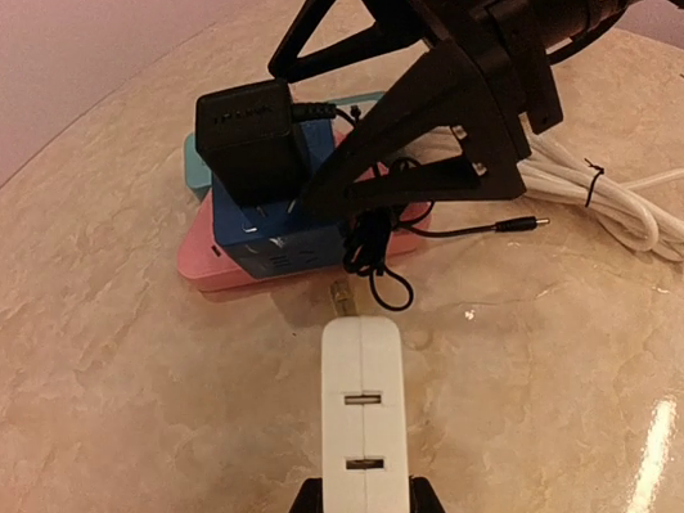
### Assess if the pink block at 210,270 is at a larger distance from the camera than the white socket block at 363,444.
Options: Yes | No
Yes

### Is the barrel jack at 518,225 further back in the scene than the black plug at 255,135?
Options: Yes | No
Yes

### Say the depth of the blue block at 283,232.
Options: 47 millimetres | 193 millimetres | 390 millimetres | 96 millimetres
193 millimetres

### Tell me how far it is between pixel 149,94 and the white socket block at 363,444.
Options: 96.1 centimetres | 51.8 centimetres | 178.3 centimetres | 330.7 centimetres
51.8 centimetres

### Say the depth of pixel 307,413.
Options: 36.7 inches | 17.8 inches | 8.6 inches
8.6 inches

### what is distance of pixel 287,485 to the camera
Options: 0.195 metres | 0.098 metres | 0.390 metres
0.195 metres

